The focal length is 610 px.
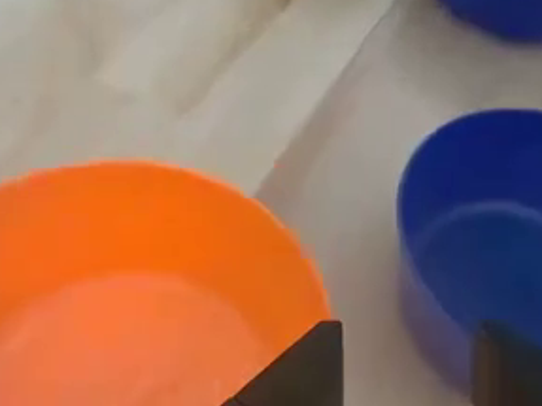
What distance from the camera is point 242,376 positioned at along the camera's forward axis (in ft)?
0.64

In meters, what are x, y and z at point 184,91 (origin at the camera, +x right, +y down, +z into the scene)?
(-0.037, -0.049, 0.283)

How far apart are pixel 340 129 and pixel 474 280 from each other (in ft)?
0.30

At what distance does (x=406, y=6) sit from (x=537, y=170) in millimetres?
145

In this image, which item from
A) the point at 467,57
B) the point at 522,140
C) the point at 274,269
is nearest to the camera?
the point at 274,269

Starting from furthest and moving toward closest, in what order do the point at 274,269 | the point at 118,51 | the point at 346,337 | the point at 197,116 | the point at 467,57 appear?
the point at 467,57
the point at 118,51
the point at 197,116
the point at 346,337
the point at 274,269

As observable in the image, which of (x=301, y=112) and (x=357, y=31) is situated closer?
(x=301, y=112)

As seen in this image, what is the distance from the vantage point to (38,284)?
0.667 ft

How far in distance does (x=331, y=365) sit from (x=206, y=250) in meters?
0.12

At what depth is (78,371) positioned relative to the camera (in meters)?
0.19

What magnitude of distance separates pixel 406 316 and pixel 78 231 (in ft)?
0.37

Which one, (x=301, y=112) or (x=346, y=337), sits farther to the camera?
(x=301, y=112)

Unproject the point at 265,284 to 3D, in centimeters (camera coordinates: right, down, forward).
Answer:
(-0.1, 2.5, 19.1)

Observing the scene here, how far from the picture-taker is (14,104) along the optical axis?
0.27 meters

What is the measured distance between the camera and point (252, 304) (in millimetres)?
200

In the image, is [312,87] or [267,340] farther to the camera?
[312,87]

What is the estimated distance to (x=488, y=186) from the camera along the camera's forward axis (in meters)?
0.24

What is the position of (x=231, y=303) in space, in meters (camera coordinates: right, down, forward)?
(-0.012, 0.034, 0.207)

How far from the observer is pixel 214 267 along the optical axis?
0.20 meters

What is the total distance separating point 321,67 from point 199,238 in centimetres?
13.5

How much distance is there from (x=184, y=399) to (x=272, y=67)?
0.17 meters

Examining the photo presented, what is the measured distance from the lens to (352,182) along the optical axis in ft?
0.84

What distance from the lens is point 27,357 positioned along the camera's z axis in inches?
7.70
